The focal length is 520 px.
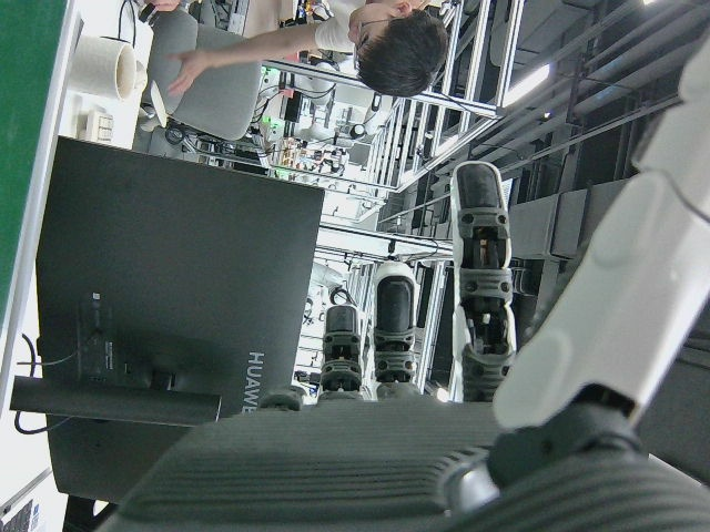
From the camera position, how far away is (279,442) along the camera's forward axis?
8.5 cm

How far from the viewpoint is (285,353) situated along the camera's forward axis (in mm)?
640

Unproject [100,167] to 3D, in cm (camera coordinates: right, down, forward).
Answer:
(-28.1, -11.2, 56.4)

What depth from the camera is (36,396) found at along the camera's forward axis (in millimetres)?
564

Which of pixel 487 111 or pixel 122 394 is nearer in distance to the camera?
pixel 122 394

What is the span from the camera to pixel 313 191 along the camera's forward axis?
56.9cm

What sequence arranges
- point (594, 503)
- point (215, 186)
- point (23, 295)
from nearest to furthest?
point (594, 503), point (23, 295), point (215, 186)

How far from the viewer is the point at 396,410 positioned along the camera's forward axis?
0.098 m

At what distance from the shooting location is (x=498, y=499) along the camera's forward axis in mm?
67

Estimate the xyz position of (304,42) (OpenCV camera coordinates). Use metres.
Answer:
(-0.158, -0.690, 1.560)

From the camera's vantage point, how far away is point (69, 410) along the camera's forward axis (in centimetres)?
56.5

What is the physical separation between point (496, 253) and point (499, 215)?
0.013 meters

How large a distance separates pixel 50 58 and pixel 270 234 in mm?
370

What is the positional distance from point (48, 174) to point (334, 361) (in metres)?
0.158

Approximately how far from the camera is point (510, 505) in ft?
0.212

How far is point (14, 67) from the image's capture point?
0.638ft

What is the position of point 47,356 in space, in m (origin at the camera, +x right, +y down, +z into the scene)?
(-0.392, 0.110, 0.651)

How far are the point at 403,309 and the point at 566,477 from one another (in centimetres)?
15.3

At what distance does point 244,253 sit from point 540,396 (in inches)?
21.24

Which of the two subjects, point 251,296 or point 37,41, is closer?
point 37,41

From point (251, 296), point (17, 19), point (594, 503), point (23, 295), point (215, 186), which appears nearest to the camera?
point (594, 503)

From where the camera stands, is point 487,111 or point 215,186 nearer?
point 215,186

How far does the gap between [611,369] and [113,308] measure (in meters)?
0.639
